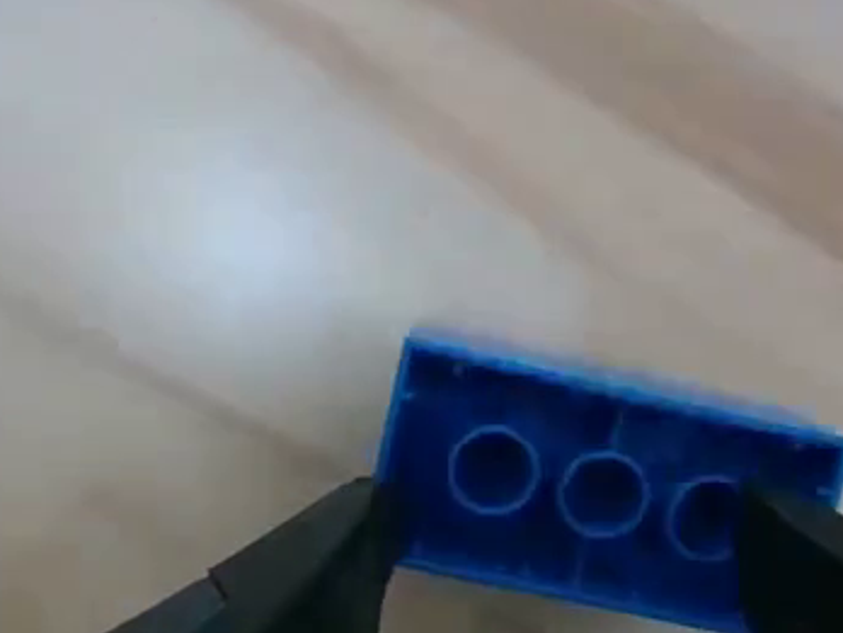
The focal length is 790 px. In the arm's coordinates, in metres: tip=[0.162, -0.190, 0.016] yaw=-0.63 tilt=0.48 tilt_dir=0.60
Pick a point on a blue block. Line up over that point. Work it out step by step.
Blue block: at (614, 486)
Where the gripper would land: (553, 513)
Gap right in the image: about 0.008 m
Gap up in the image: about 0.004 m
Image right, in the arm's axes = (cos(yaw), sin(yaw)) = (cos(-0.63), sin(-0.63)) = (0.808, -0.589)
Image up, in the arm's axes = (-sin(yaw), cos(yaw)) = (0.589, 0.808)
Move = gap right * image right + gap up * image up = 0.008 * (0.808, -0.589) + 0.004 * (0.589, 0.808) = (0.009, -0.001) m
New position = tip + move = (0.162, -0.190) + (0.009, -0.001) = (0.171, -0.191) m
Distance to move = sqrt(0.009^2 + (-0.001)^2) = 0.009 m
Already lined up (within 0.02 m)? 0.009 < 0.02, so yes
